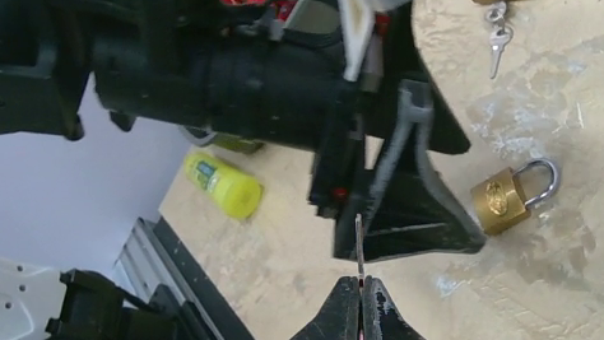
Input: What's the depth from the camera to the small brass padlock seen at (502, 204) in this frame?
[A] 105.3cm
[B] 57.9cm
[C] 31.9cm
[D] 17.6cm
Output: [C] 31.9cm
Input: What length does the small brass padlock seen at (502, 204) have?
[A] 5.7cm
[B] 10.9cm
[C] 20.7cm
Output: [A] 5.7cm
